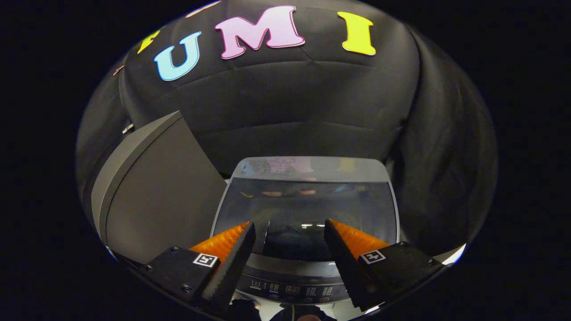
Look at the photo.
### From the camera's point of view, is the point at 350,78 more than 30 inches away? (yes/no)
No.

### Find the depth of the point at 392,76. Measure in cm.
~30.2 centimeters.

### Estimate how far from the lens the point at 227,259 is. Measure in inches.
~2.7 inches.

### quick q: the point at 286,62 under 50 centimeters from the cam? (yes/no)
Yes.

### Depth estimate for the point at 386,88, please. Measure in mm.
~349 millimeters.

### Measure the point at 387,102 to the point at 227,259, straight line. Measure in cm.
~61.3 centimeters.

